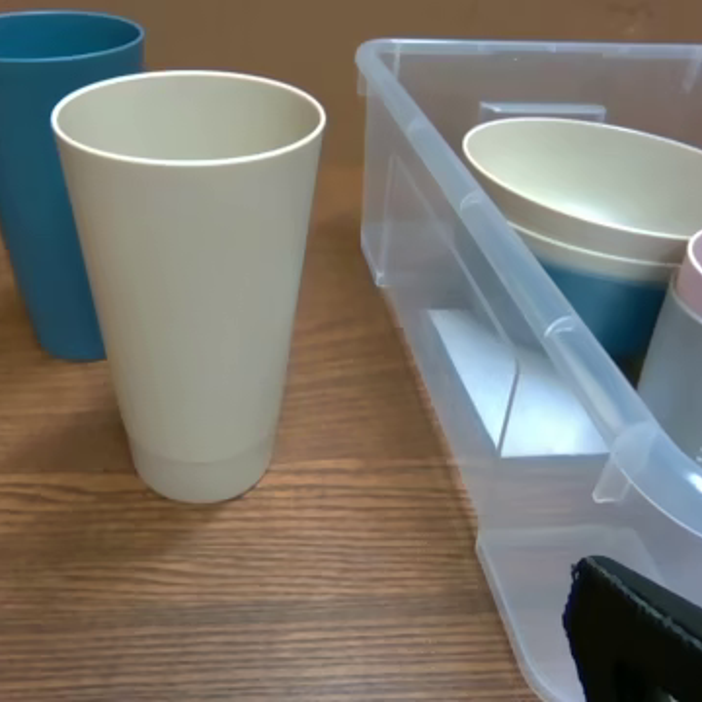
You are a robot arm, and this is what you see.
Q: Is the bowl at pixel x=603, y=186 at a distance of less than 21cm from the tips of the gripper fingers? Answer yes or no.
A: No
